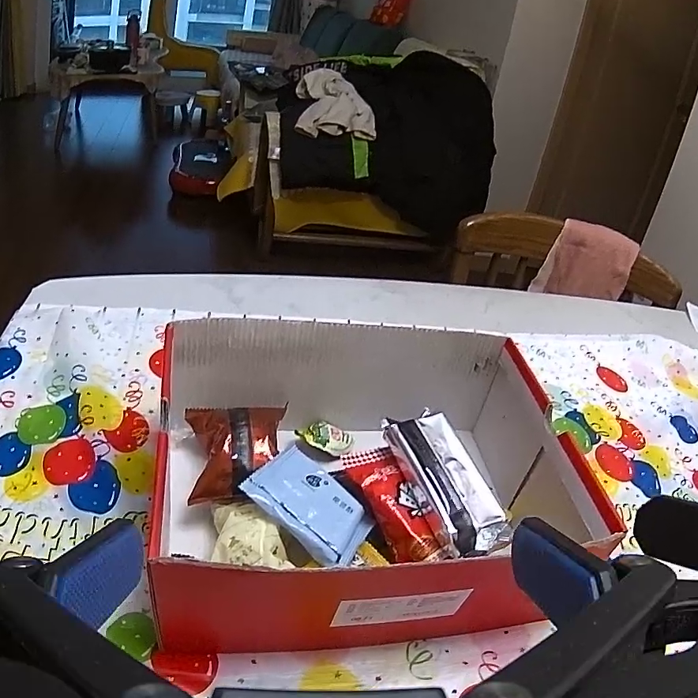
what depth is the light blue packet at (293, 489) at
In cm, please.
The camera is 38.8 cm from the light blue packet at (293, 489).
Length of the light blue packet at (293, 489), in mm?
It's about 84 mm long.
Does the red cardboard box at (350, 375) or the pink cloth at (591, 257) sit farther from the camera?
My answer is the pink cloth.
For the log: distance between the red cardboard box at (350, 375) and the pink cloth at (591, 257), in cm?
70.3 cm or so.
